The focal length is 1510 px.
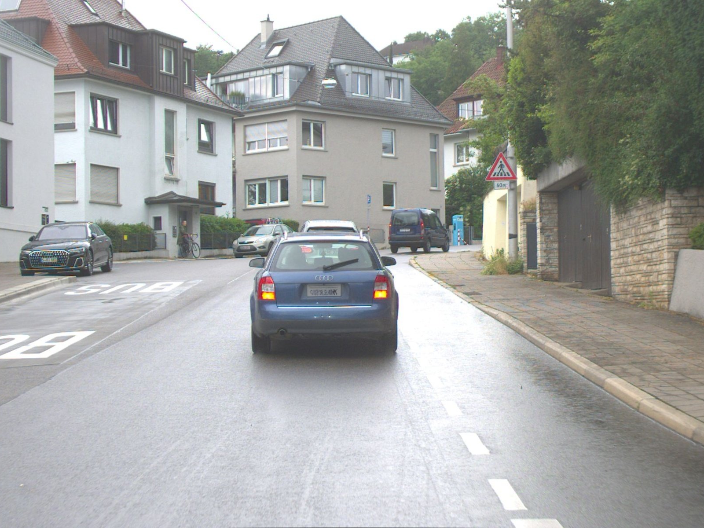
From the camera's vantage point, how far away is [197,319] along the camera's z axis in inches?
898

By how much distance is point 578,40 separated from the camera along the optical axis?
88.8ft

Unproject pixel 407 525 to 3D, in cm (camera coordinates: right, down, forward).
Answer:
(29, 135, 785)

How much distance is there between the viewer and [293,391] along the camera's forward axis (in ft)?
45.3

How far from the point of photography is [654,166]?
75.8ft

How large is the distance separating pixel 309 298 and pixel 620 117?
10.6m

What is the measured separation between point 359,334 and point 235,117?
58862 mm

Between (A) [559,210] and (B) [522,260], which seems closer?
(A) [559,210]

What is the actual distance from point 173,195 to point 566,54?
41893 mm

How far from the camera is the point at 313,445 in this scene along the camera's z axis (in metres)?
10.7

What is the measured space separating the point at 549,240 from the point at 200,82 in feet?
122

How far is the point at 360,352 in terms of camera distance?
58.0 feet

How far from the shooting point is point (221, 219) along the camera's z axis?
234 feet

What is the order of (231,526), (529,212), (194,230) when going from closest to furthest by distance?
1. (231,526)
2. (529,212)
3. (194,230)

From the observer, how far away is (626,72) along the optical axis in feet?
84.7

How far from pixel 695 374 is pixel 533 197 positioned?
28.6 metres

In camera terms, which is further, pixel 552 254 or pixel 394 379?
pixel 552 254

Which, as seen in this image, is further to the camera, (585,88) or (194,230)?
(194,230)

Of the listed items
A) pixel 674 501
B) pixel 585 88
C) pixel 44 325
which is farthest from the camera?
pixel 585 88

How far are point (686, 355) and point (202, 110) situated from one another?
57063 mm

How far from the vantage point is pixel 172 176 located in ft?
224

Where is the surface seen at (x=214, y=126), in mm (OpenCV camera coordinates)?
(-6795, -6764, 74783)

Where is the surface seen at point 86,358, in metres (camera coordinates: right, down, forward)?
(-3.03, 1.07, 17.17)
